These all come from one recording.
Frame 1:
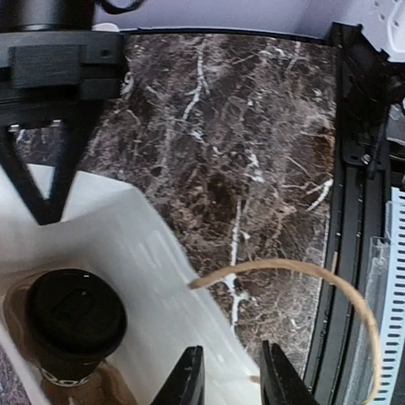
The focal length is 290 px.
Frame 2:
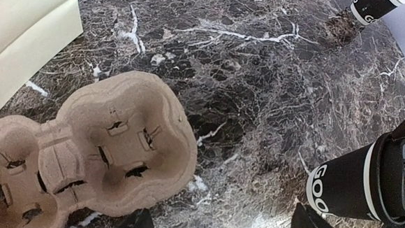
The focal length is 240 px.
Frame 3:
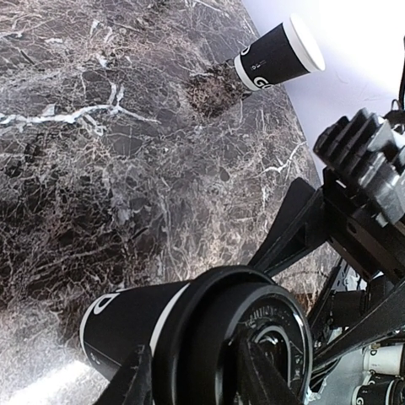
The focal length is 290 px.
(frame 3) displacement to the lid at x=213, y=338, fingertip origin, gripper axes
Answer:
Right by 6 millimeters, up by 10 millimeters, forward by 1 millimeter
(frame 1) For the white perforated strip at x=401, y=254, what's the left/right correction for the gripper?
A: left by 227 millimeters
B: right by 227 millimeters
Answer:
B
